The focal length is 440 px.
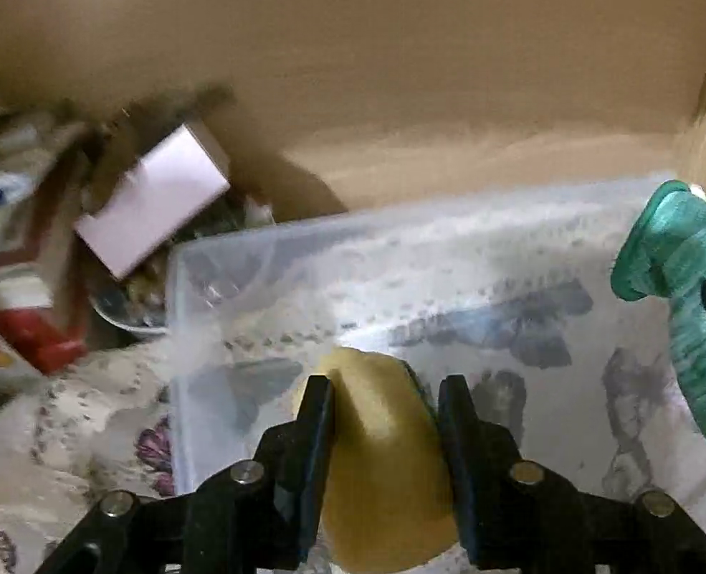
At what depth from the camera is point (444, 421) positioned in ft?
0.331

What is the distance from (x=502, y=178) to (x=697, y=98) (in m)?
0.240

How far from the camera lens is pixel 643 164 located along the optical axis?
0.356 m

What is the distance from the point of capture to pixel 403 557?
3.51 inches

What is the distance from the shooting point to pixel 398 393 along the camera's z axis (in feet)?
0.368

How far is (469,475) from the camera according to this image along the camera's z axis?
0.247 ft

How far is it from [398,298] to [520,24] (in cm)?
19.5

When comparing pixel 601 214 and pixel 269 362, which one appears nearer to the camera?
pixel 269 362

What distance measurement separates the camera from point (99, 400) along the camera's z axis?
15.3 cm

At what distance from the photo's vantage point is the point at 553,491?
6.6 cm

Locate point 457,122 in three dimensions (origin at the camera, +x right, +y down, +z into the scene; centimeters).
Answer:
(7.0, -11.3, 28.1)

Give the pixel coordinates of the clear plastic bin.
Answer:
(215, 274)

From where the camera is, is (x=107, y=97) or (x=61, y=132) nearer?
(x=61, y=132)

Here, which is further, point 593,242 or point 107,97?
point 593,242

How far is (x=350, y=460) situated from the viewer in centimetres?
10.1

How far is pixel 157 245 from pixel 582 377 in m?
0.220

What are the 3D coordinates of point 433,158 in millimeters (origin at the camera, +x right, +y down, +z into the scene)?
(56, -91, 298)

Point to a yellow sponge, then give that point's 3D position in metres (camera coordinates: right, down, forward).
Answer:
[384, 461], at (0.007, 0.040, 0.096)

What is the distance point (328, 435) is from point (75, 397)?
0.121 metres
